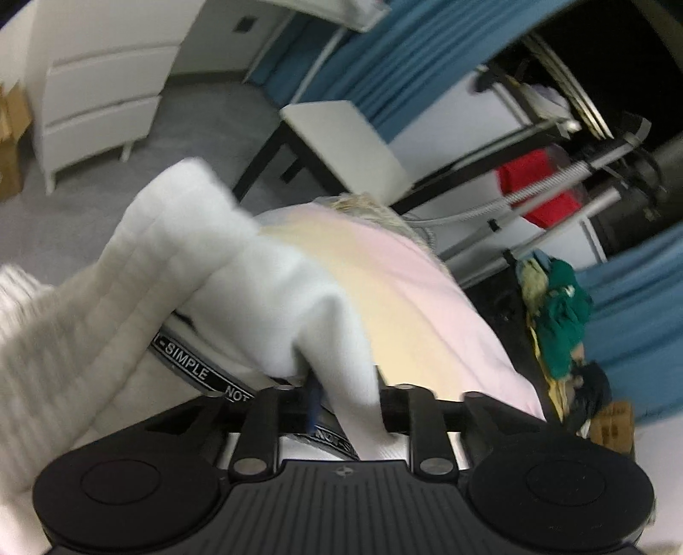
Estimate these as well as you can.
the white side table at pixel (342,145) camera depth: 93 cm
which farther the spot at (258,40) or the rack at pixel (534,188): the spot at (258,40)
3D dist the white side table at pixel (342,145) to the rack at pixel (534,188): 61 cm
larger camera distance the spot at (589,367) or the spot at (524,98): the spot at (589,367)
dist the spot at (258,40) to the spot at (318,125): 101 cm
